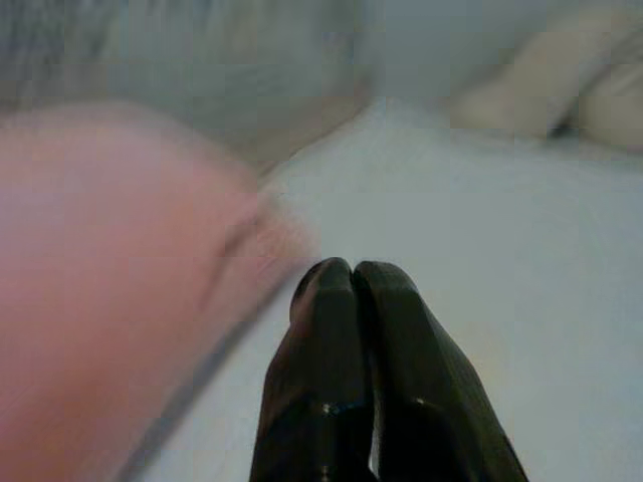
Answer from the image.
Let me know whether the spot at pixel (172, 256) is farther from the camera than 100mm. Yes
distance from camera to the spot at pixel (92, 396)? 208mm
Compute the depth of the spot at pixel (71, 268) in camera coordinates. 228mm
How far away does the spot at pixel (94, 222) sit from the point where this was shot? 260mm
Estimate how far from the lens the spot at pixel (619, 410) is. 330mm
